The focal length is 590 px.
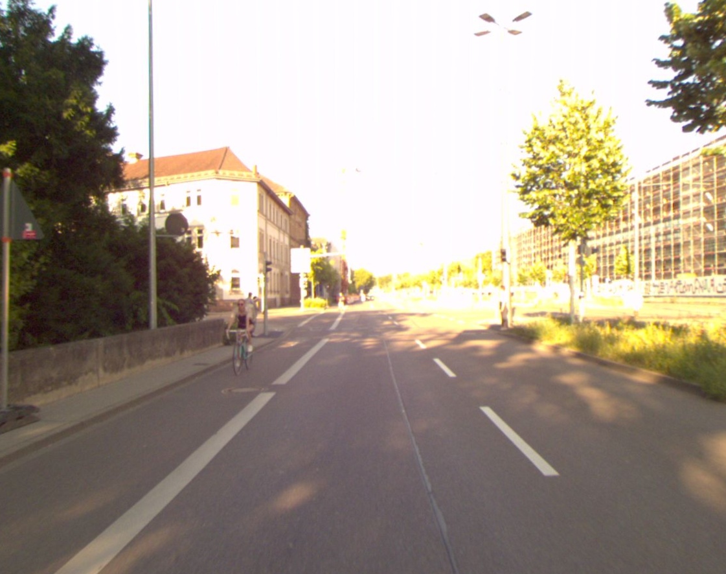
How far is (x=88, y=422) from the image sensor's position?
25.5ft

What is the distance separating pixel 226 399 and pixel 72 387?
235cm

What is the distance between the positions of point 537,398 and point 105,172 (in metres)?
9.18

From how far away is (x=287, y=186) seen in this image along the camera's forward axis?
258 feet

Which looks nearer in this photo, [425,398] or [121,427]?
[121,427]

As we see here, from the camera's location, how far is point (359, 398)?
9.50 meters

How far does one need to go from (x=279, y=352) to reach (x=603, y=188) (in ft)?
35.3

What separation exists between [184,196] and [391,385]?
157ft

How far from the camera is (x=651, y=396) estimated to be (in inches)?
342

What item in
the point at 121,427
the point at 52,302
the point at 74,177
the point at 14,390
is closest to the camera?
the point at 14,390

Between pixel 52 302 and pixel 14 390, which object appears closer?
pixel 14 390

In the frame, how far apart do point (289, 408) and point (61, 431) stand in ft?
10.0

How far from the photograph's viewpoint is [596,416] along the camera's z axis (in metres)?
7.50

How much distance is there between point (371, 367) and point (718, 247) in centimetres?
7457

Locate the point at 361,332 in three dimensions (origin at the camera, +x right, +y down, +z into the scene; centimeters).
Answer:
(-12, 189, 2443)

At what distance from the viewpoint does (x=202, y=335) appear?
15.7 meters

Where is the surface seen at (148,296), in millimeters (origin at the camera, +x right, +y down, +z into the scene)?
(-5876, 258, 16087)

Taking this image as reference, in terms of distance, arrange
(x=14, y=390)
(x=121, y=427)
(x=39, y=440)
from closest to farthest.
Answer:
(x=39, y=440), (x=14, y=390), (x=121, y=427)

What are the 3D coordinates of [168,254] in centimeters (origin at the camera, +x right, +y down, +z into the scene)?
(-544, -90, 1638)

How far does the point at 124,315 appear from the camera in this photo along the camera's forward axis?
14.3m

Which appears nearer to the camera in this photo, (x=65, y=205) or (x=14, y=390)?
(x=14, y=390)

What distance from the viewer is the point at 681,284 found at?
6916 centimetres

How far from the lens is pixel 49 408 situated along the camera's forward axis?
25.3 feet
